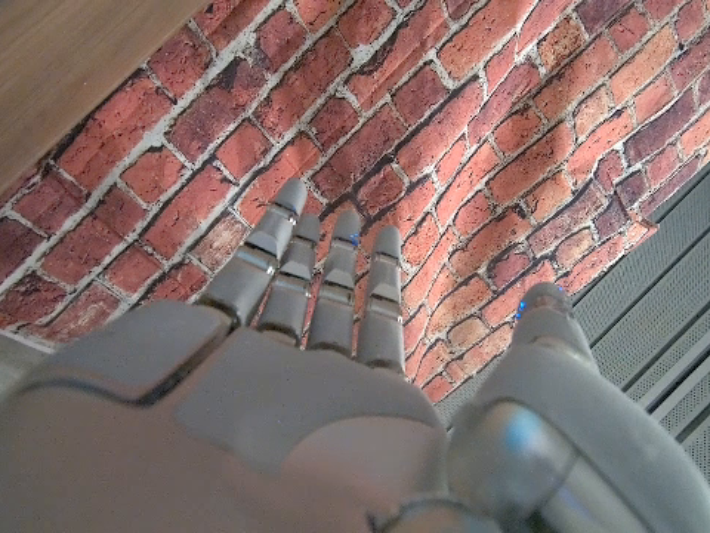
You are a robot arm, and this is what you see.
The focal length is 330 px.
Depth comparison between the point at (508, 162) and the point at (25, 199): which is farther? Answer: the point at (508, 162)
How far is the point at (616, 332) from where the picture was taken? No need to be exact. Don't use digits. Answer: one hundred thirty-seven centimetres
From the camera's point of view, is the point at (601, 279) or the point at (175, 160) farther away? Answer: the point at (601, 279)
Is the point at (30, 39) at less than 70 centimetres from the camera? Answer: yep
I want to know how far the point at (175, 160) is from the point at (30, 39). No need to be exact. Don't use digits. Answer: twenty-four centimetres
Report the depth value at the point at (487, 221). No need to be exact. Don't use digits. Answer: seventy-two centimetres
